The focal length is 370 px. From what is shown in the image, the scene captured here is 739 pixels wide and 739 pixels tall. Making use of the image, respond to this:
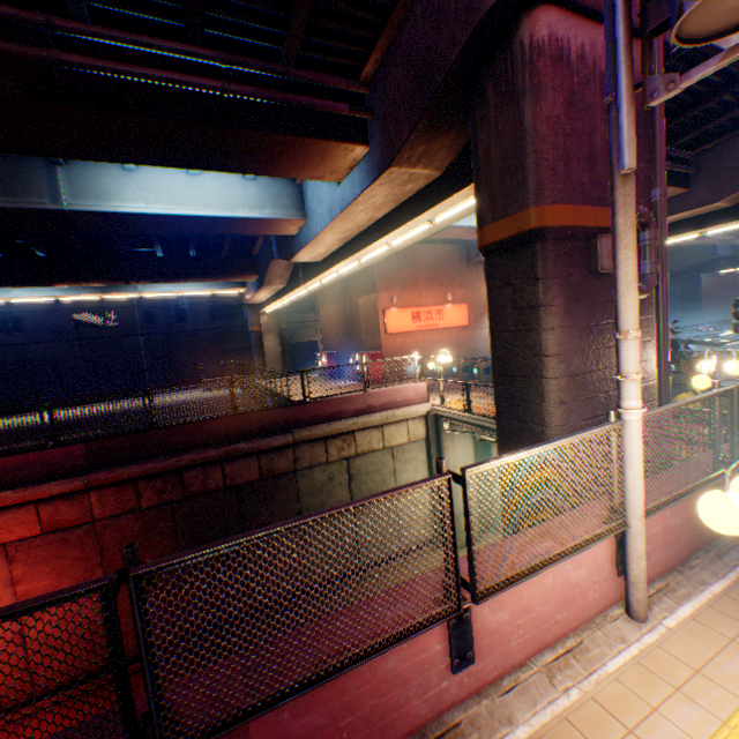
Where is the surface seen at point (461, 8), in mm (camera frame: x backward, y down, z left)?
(-5676, -5543, -1410)

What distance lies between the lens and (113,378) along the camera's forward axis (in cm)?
3828

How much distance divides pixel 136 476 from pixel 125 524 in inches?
61.4

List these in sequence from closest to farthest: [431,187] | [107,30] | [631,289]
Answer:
[631,289], [107,30], [431,187]

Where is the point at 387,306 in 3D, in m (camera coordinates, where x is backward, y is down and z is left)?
(-23.89, -4.07, -1.16)

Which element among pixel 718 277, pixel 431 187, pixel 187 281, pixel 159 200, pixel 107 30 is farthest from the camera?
pixel 718 277

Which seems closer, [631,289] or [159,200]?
[631,289]

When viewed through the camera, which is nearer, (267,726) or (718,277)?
(267,726)

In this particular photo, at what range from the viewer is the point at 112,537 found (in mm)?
11102

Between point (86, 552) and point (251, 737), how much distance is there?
11537mm

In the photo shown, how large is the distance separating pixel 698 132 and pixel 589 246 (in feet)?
39.0

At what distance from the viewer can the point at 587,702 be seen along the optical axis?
10.7 ft

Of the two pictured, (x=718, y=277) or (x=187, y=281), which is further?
(x=718, y=277)

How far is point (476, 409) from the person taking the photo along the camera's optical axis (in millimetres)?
13141

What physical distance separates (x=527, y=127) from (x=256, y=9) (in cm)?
548

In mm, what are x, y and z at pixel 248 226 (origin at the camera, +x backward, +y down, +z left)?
(-13805, -5328, 4508)

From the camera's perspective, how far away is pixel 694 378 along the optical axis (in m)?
7.09

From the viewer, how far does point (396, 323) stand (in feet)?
78.8

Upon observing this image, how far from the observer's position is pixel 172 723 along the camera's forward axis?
2188 mm

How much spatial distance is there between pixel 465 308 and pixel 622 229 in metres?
23.3

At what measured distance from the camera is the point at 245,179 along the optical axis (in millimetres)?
12656

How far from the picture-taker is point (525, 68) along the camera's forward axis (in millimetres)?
5480

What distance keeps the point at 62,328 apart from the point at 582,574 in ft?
152
